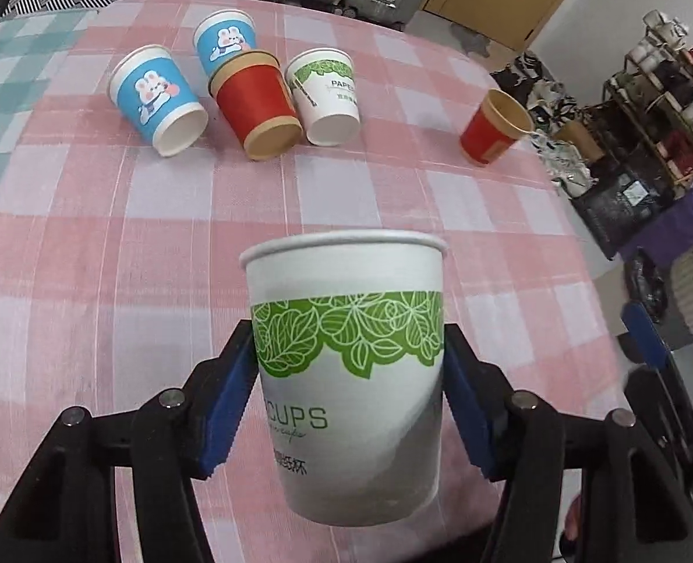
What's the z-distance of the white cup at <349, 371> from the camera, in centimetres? Approx. 9.1 centimetres.
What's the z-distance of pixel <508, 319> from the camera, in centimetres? Approx. 35.0 centimetres.
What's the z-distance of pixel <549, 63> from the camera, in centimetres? Approx. 202.0 centimetres.
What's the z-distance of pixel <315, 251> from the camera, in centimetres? Approx. 9.1 centimetres.
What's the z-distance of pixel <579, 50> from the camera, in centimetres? Approx. 173.4 centimetres.
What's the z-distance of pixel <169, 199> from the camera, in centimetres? Approx. 26.9 centimetres.
